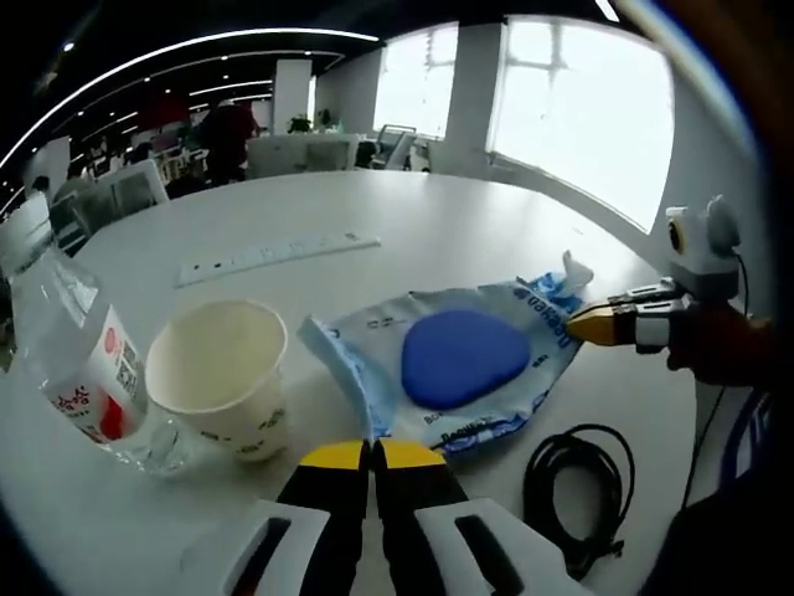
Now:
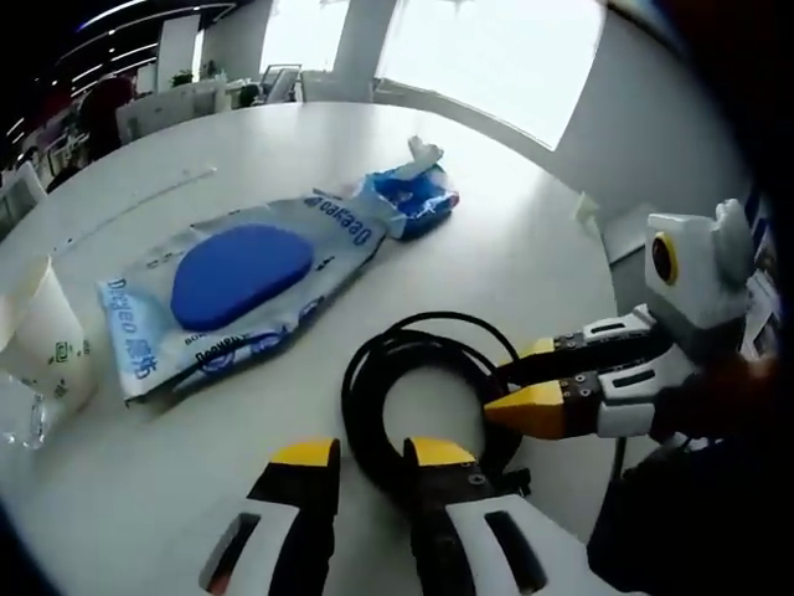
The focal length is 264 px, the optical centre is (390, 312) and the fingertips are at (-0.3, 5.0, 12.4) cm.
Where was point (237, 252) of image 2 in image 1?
[465, 335]
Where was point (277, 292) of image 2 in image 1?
[503, 382]
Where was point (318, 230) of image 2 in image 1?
[527, 325]
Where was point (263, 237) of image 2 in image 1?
[485, 324]
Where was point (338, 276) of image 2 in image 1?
[553, 375]
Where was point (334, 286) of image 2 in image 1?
[551, 384]
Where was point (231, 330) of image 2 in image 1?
[469, 414]
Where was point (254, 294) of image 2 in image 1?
[490, 380]
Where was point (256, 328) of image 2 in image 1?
[490, 414]
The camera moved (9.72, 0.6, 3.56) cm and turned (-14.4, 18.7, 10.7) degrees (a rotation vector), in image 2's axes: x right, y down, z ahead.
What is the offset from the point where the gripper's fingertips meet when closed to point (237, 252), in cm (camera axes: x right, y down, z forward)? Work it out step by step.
In image 1: (465, 335)
Lens distortion: too large to triangulate
Estimated depth ≈ 16.0 cm
Right of the camera ≈ -10.7 cm
Down from the camera ≈ -4.2 cm
From the fingertips = (right, down, depth) - fingertips = (-10.7, -4.2, 16.0) - (-0.3, 5.0, 12.4) = (-10.4, -9.2, 3.6) cm
Between the fingers? no
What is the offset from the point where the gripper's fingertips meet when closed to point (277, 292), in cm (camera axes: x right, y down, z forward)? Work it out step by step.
In image 1: (503, 382)
Lens distortion: too large to triangulate
Estimated depth ≈ 15.6 cm
Right of the camera ≈ -7.1 cm
Down from the camera ≈ -1.3 cm
From the fingertips = (right, down, depth) - fingertips = (-7.1, -1.3, 15.6) - (-0.3, 5.0, 12.4) = (-6.8, -6.3, 3.2) cm
Between the fingers? no
